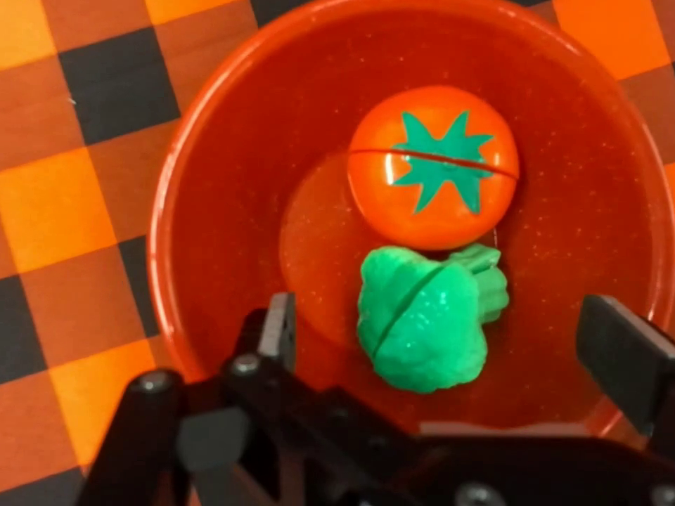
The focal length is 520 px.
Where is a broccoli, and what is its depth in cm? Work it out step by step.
Position in the image: (424, 323)
Edges: (431, 260), (434, 391)
Span in pixels = √((434 - 431)² + (391 - 260)²) = 131 px
Actual span ≈ 4.3 cm
Distance from the camera = focal length × actual span / span in pixels = 520 × 4.3 / 131 = 17.1 cm
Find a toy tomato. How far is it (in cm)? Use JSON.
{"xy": [436, 189], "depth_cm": 16.7}
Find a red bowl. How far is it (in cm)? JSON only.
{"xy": [223, 211], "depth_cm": 18.0}
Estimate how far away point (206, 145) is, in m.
0.162
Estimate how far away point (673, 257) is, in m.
0.158
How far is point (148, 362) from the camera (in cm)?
20.7
